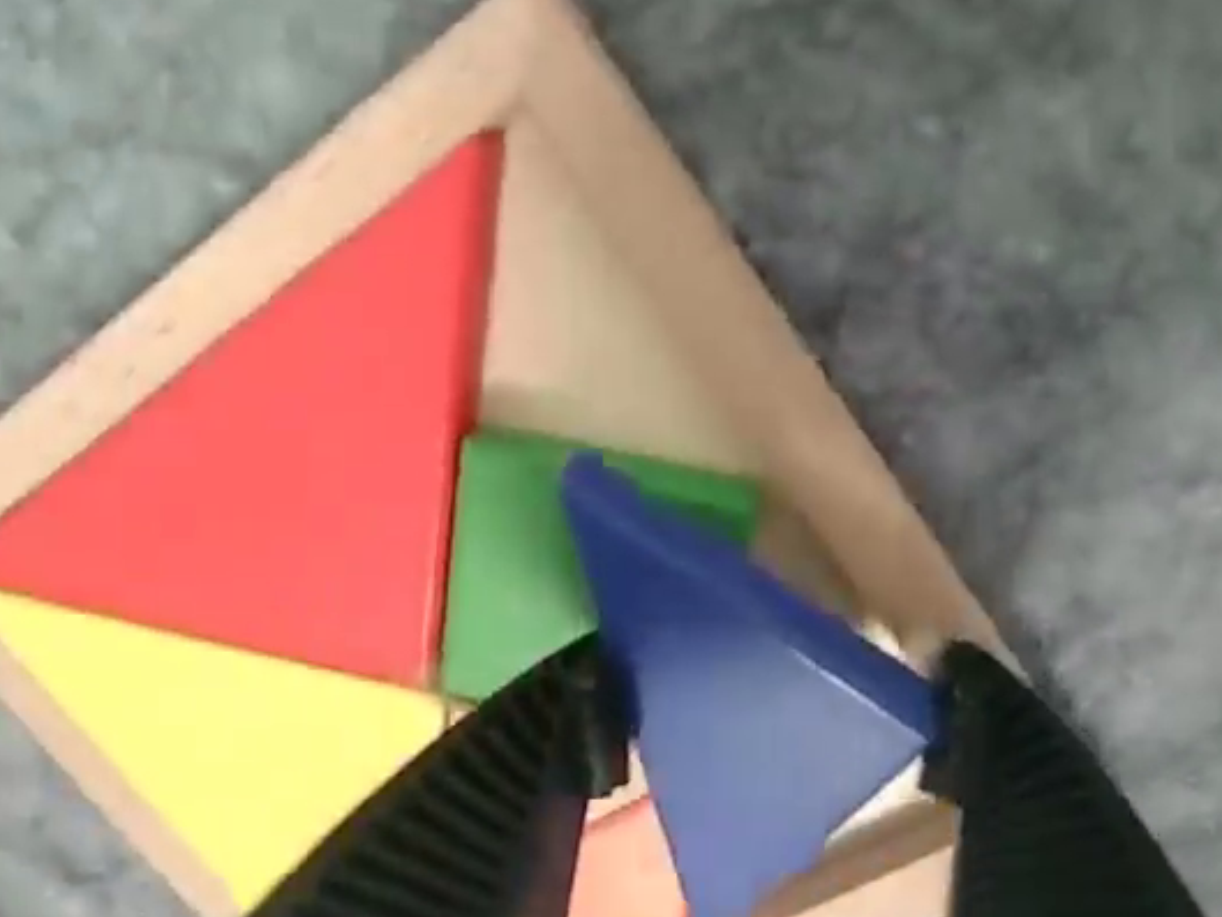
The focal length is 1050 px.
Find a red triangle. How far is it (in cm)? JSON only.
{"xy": [276, 481], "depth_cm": 13.7}
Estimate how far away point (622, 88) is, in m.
0.114
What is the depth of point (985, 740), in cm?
10.6
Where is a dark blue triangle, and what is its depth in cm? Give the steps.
Position in the image: (749, 687)
Endpoints: (618, 705), (853, 629)
Size in the image = √((853 − 618)² + (705 − 629)²) = 247 px
Real size ≈ 2.9 cm
Depth = focal length × real size / size in the image = 1050 × 2.9 / 247 = 12.3 cm
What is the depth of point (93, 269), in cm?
14.7
